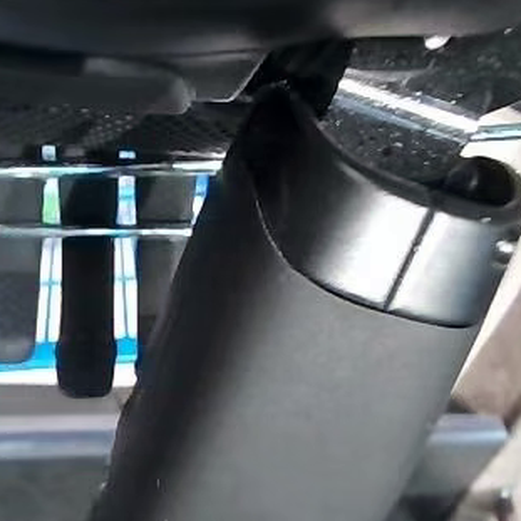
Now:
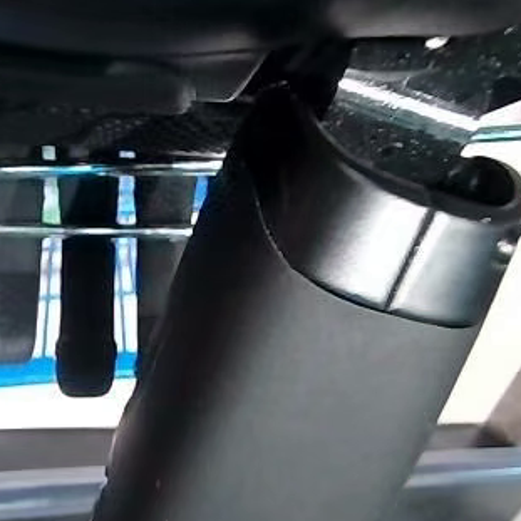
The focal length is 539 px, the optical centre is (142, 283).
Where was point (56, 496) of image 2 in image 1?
[37, 441]
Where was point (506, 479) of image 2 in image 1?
[467, 445]
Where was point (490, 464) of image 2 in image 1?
[452, 431]
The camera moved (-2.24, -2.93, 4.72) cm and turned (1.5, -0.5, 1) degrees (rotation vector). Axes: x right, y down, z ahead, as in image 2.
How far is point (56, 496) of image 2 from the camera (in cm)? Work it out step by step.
Match in image 1: (37, 441)
Lens distortion: small
With the camera's turn undone = (37, 441) rotated by (-1.5, 0.5, -1) degrees = (44, 458)
Parallax in y = 458 - 496 = -38 px
Pixels from centre = 458 - 283 = 175 px
Depth = (focal length * move down - pixels from centre * move ahead) / parallax = (539 * (-2.93) - 175 * 4.72) / (-38) = (-1579.27 - 826) / (-38) = -2405.27 / (-38) = 63.3 cm
